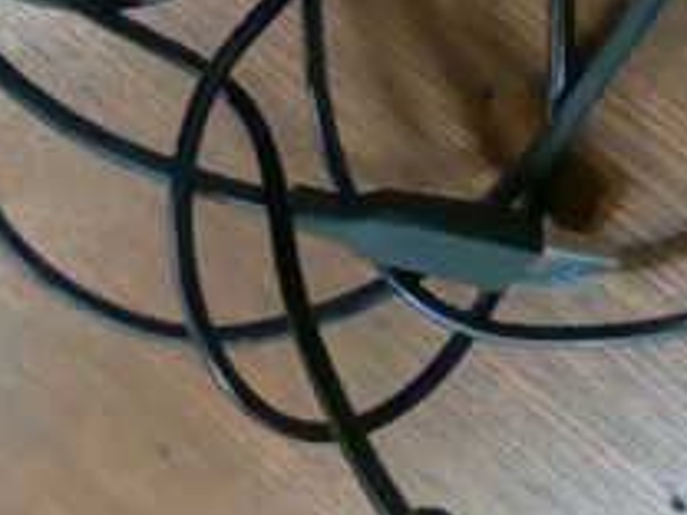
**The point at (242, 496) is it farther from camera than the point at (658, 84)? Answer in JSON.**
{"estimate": true}

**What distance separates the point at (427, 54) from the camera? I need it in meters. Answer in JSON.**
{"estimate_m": 0.178}

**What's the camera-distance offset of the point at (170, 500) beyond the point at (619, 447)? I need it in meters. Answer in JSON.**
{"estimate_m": 0.056}

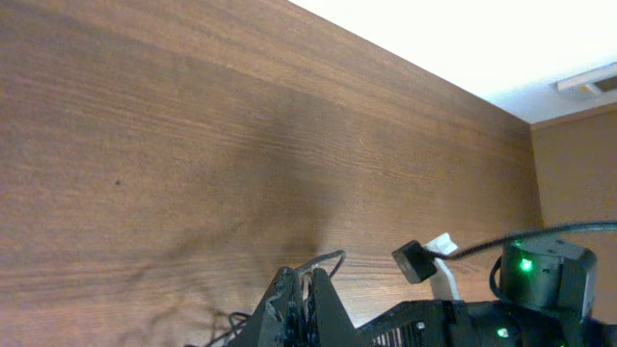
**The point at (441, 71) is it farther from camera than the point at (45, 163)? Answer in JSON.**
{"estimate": true}

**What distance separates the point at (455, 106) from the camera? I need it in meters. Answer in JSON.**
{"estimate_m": 0.714}

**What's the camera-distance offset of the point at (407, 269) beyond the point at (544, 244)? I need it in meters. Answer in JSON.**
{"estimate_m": 0.056}

